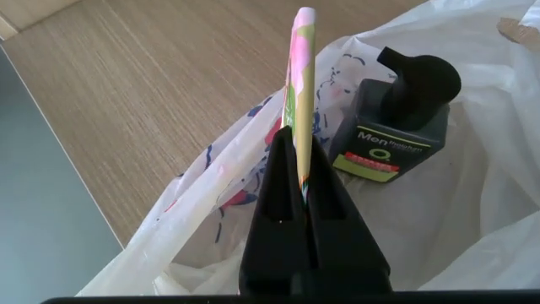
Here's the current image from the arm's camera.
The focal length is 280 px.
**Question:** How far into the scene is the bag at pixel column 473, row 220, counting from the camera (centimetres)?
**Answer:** 23.5

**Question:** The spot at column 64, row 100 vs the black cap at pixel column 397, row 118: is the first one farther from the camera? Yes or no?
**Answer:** Yes

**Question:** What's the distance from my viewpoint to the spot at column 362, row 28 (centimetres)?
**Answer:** 28.8

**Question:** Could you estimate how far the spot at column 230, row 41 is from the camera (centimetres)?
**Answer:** 29.3

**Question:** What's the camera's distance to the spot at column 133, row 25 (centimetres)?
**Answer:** 31.1

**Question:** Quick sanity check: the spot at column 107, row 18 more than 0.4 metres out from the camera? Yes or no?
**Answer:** No

